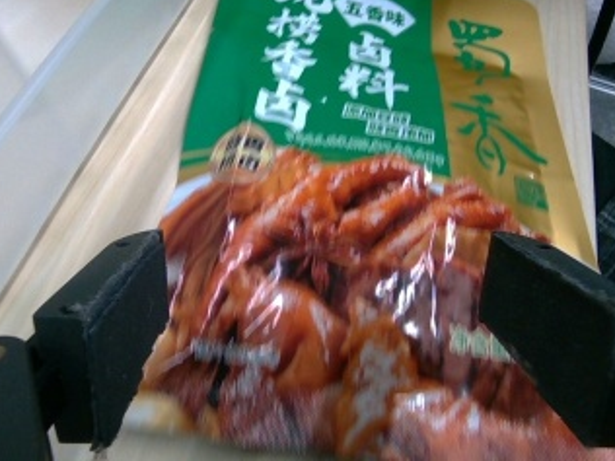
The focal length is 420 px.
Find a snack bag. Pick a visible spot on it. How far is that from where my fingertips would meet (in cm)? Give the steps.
Where the fingertips would meet: at (326, 251), depth ≈ 11.2 cm
Snack bag: at (374, 150), depth ≈ 15.7 cm
Forward = object depth - fingertip depth = 15.7 - 11.2 = 4.5 cm
Right of the fingertips ≈ 2.2 cm
Down from the fingertips ≈ -3.5 cm
Distance = √(forward² + right² + down²) = √(4.5² + 2.2² + (-3.5)²) = 6.1 cm
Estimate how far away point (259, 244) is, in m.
0.135
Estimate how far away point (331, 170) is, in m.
0.151
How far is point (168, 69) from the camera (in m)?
0.185
